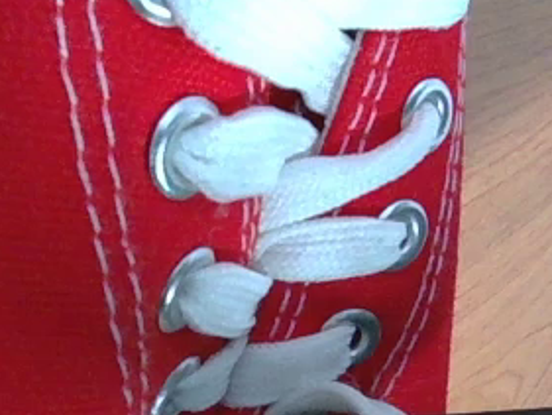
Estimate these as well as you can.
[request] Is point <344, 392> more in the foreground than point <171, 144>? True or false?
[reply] false
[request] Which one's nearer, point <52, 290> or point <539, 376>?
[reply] point <52, 290>
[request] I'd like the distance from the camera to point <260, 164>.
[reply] around 7.7 cm
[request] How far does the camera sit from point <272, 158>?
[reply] around 7.9 cm
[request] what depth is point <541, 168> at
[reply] around 23.9 cm
